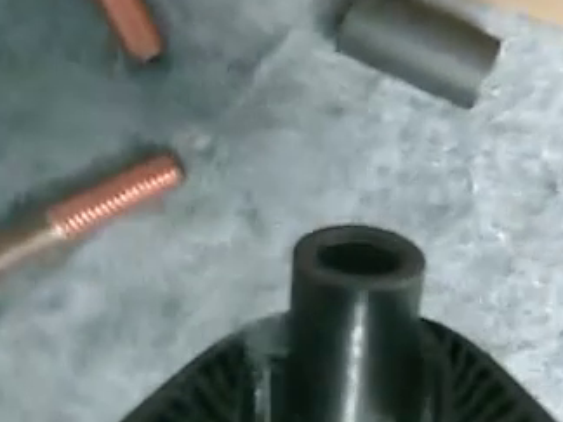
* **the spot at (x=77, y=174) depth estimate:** 18.6 cm
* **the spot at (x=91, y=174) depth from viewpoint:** 18.6 cm
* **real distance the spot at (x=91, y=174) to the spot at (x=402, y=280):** 10.3 cm
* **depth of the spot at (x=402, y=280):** 10.3 cm
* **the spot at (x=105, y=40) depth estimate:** 18.5 cm
